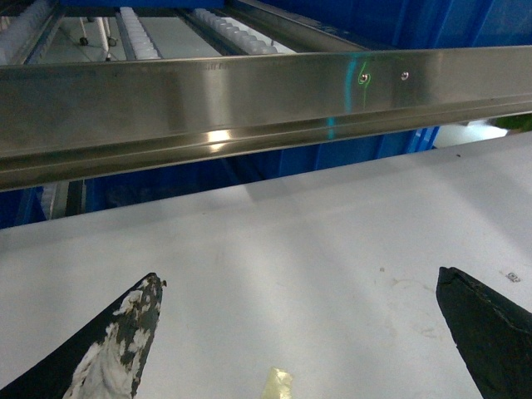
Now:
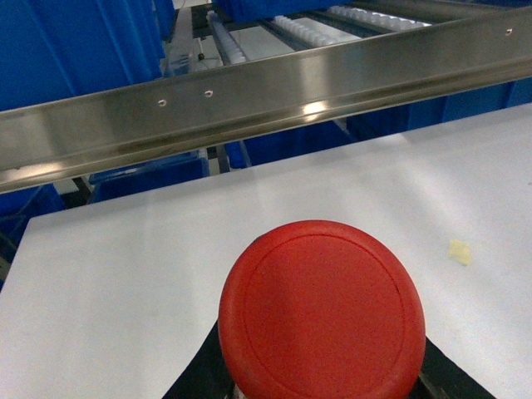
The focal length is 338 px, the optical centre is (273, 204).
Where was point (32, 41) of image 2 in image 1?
out of view
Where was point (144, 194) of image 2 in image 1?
out of view
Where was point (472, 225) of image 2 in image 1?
[304, 341]
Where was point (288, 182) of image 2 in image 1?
[57, 259]
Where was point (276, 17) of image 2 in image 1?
[122, 9]
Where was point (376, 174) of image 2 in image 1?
[195, 248]
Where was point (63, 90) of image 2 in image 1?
out of view
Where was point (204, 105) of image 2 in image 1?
out of view
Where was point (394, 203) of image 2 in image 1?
[207, 300]
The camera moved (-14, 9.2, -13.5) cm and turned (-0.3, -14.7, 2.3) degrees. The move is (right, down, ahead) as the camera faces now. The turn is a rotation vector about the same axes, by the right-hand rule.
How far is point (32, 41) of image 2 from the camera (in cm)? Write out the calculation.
Same point in image 1: out of view, so can't triangulate
Depth ≈ 34.4 cm
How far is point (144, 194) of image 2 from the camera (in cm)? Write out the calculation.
Same point in image 1: out of view, so can't triangulate
Depth ≈ 51.7 cm
